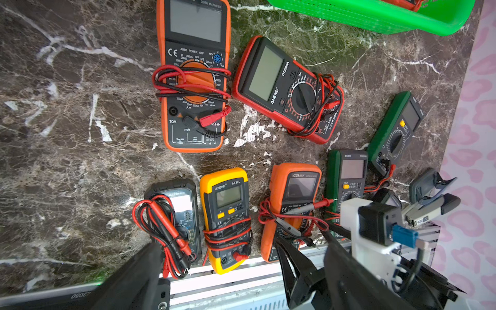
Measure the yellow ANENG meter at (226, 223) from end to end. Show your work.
True span ≈ 14.2 cm
Edge pixels: (222, 170), (231, 270)
Span in the image = √((231 - 222)² + (270 - 170)²) = 100 px
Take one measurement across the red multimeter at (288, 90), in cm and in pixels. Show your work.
True span ≈ 8.7 cm
Edge pixels: (272, 119), (303, 66)
Span in the image = √((303 - 272)² + (119 - 66)²) = 61 px
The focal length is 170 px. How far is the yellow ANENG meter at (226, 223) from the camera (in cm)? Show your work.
Depth = focal length · true span / span in the image = 170 · 14.2 / 100 = 24.1 cm
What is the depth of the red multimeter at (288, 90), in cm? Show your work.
Depth = focal length · true span / span in the image = 170 · 8.7 / 61 = 24.2 cm
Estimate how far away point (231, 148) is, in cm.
27.5
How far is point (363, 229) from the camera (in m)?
0.195
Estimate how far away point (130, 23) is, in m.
0.205
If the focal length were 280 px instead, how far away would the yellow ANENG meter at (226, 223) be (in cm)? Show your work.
Depth = focal length · true span / span in the image = 280 · 14.2 / 100 = 39.8 cm
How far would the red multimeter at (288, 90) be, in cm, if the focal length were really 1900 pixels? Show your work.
Depth = focal length · true span / span in the image = 1900 · 8.7 / 61 = 271.0 cm
